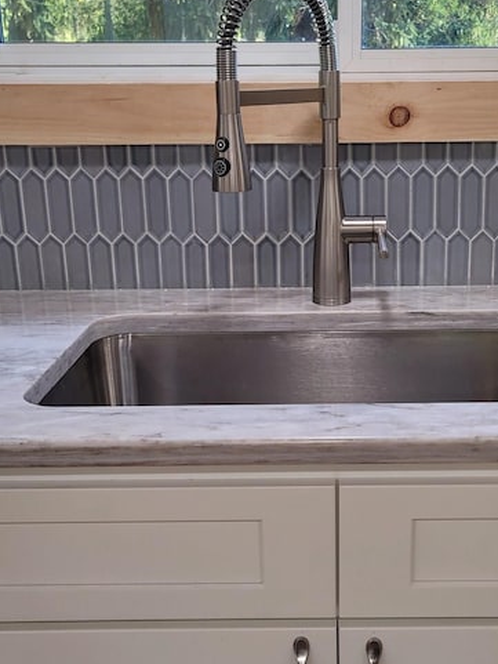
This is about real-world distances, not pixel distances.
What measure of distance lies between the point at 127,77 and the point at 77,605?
35.2 inches

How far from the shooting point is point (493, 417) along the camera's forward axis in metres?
0.90

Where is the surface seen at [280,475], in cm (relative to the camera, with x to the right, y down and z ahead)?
(3, 15, 90)

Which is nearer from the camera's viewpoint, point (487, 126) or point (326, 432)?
point (326, 432)

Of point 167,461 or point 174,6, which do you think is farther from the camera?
point 174,6

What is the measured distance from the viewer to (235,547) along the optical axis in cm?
92

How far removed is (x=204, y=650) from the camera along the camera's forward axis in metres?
0.95

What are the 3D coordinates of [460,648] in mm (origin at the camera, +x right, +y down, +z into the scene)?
(237, 355, 924)

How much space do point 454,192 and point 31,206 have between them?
72cm

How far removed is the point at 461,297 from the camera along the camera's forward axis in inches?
54.6

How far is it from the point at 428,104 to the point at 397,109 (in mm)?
49

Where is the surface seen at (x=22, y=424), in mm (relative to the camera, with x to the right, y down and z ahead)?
(-243, 100, 930)

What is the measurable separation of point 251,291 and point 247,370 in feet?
0.59

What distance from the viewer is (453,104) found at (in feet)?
4.44

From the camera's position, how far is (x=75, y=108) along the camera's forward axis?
140cm

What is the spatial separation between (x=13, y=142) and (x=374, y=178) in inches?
23.5

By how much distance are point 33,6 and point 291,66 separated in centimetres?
44

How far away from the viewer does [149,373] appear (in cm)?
137

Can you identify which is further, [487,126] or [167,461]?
[487,126]

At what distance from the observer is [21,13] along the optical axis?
4.80 feet

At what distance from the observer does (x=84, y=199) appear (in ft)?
4.82
